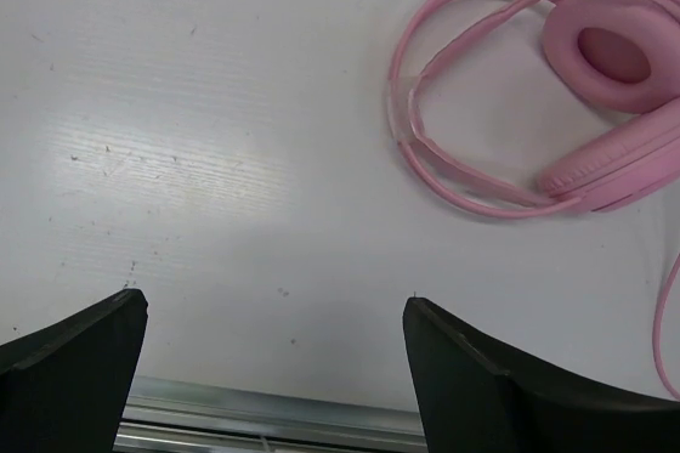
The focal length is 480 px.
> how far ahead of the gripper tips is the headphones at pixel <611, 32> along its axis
Around 0.234 meters.
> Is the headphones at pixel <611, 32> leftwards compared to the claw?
No.
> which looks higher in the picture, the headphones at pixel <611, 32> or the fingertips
The headphones at pixel <611, 32>.
